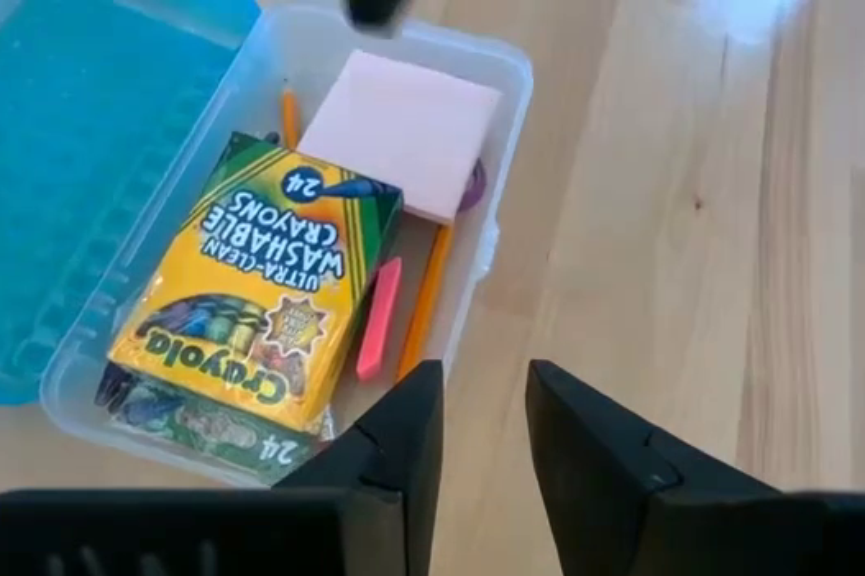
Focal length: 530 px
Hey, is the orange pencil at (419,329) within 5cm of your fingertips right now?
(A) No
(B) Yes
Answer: (A)
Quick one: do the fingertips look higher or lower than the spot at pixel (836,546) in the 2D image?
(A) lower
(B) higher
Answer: (B)
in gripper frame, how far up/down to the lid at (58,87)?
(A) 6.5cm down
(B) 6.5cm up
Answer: (B)
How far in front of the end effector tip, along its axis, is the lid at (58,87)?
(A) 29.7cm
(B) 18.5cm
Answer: (B)
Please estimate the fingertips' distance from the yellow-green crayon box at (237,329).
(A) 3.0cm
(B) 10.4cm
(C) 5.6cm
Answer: (B)
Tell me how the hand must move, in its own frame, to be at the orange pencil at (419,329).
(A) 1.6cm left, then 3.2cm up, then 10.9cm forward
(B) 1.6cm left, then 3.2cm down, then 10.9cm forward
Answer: (B)
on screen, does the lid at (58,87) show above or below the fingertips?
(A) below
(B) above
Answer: (B)
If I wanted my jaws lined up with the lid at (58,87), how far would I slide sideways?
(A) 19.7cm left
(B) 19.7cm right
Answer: (A)
